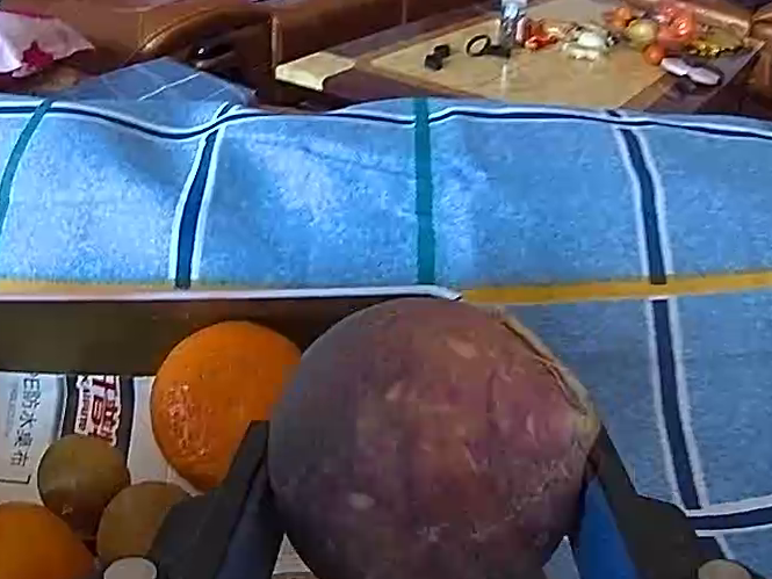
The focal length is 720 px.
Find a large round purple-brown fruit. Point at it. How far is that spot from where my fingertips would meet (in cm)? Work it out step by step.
Where the fingertips would meet: at (426, 450), depth ≈ 12.9 cm
Large round purple-brown fruit: at (427, 431), depth ≈ 9.2 cm
Forward = object depth − fingertip depth = 9.2 − 12.9 = -3.7 cm
Right of the fingertips ≈ 0.0 cm
Down from the fingertips ≈ -1.3 cm
Total distance = √(forward² + right² + down²) = √((-3.7)² + 0.0² + (-1.3)²) = 3.9 cm
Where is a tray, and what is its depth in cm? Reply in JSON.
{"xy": [118, 337], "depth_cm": 19.8}
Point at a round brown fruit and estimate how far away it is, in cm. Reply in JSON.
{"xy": [79, 472], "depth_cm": 15.9}
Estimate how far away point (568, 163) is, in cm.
24.9
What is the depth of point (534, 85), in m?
1.430
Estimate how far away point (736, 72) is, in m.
1.691
